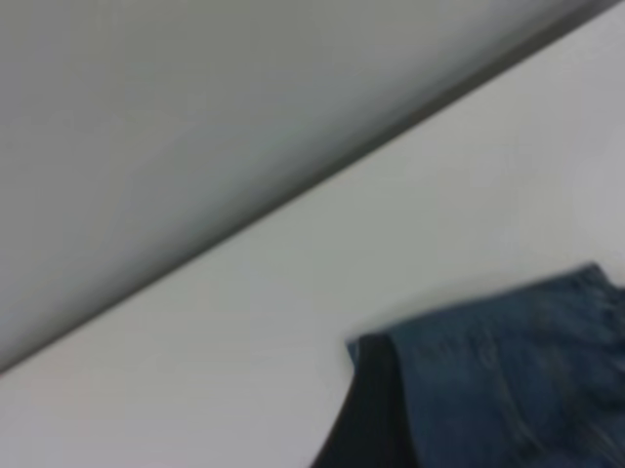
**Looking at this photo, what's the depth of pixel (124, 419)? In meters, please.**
approximately 0.524 meters

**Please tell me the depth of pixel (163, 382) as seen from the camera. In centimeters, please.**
approximately 52.8 centimeters

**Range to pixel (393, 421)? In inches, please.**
approximately 3.6 inches

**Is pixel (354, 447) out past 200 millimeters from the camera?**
no

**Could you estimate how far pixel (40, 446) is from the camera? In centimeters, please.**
approximately 53.8 centimeters

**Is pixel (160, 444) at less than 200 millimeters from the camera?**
no

